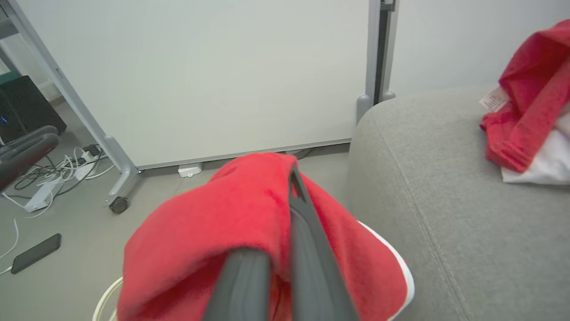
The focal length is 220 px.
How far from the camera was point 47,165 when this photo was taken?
122.8 cm

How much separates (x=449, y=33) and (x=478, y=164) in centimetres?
53.4

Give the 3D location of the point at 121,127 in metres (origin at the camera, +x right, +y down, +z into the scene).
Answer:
(-0.598, -0.115, 0.785)

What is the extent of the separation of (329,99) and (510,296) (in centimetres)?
63.0

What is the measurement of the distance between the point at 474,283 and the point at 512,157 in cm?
12.8

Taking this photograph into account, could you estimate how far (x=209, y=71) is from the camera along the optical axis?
2.146 feet

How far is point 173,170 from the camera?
97.0cm

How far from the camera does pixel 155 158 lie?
34.54 inches

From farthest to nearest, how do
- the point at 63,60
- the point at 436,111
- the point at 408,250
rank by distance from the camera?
1. the point at 63,60
2. the point at 436,111
3. the point at 408,250

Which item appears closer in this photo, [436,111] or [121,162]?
[436,111]

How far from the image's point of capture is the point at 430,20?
21.79 inches

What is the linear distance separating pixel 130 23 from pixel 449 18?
0.858 metres

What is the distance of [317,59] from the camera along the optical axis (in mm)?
629

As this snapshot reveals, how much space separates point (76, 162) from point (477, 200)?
5.323 feet

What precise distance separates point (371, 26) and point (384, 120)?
345 mm

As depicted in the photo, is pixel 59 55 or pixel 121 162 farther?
pixel 121 162

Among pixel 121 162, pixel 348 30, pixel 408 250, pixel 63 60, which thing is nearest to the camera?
pixel 408 250

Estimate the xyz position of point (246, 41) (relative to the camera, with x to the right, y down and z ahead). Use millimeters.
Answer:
(-105, -328, 603)

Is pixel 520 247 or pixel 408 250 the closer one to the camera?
pixel 520 247

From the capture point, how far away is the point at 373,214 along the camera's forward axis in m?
0.316

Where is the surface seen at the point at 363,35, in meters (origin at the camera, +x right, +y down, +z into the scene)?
(0.219, -0.339, 0.587)

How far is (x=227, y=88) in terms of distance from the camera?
0.687 metres

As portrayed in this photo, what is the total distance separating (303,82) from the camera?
67.0 cm
